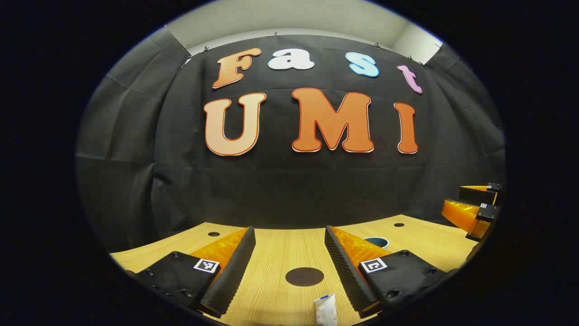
(1) please estimate depth for the dark round coaster at x=304, y=276
Use cm.
Solution: 25
(2) please estimate depth for the wooden desktop at x=271, y=253
Use cm.
Solution: 38
(3) please estimate depth for the point at x=242, y=82
Use cm.
Solution: 58
(4) please estimate depth for the point at x=327, y=64
Use cm.
Solution: 59
(5) please estimate depth for the point at x=215, y=254
Use cm.
Solution: 8
(6) please estimate depth for the point at x=272, y=66
Use cm.
Solution: 58
(7) How far away does the point at x=277, y=127 sit from the point where this was shot (cm)?
Solution: 59
